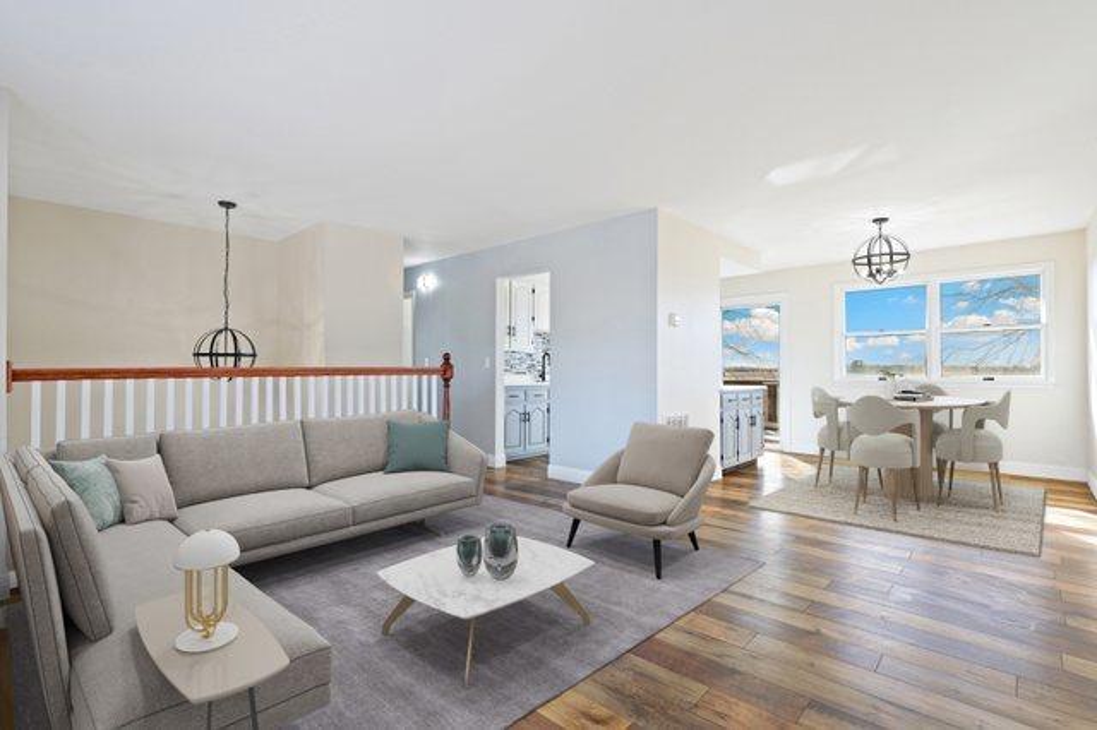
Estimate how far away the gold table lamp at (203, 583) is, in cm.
140.0
